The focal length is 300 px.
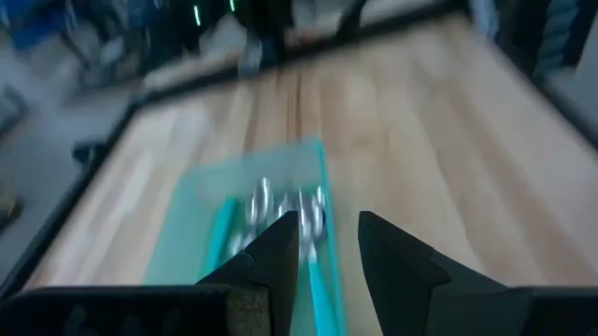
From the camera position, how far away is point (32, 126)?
3.403 m

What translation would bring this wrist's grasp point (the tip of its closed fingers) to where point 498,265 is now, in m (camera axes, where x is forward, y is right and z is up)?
(0.146, 0.158, -0.062)

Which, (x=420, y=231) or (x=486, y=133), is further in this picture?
(x=486, y=133)

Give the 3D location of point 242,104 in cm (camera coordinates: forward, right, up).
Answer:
(58.4, -11.4, 12.9)

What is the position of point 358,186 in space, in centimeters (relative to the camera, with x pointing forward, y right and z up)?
(36.1, 6.7, -1.8)

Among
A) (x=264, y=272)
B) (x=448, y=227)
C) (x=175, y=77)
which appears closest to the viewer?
(x=264, y=272)

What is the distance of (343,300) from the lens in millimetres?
278

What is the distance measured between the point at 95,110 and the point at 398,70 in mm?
3572

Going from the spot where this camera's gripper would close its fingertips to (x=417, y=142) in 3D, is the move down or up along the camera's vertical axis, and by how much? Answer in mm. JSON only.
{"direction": "up", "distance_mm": 55}

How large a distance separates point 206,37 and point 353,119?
0.912ft

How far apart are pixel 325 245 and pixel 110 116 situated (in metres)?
3.277

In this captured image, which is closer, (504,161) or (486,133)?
(504,161)

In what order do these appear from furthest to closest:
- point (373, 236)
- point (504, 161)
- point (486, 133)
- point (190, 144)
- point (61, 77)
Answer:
point (61, 77)
point (190, 144)
point (486, 133)
point (504, 161)
point (373, 236)

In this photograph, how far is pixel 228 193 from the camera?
0.419 metres

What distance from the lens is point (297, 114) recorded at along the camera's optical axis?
503 mm

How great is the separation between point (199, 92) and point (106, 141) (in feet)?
0.705

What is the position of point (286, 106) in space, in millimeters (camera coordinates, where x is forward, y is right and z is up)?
(528, -27, 112)

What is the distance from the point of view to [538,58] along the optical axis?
0.593 m

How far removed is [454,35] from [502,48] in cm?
8.8

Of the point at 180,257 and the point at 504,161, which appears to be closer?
the point at 504,161

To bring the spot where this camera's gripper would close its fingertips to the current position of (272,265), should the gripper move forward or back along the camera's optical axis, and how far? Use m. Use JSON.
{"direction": "back", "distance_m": 0.044}

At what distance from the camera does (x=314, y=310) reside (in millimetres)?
270

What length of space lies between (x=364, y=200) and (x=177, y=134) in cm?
40.9

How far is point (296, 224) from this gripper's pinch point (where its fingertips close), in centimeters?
1.9

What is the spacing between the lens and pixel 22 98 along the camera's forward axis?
4.025 meters

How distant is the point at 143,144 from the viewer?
60.2cm

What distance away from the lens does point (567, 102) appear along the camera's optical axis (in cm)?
34.4
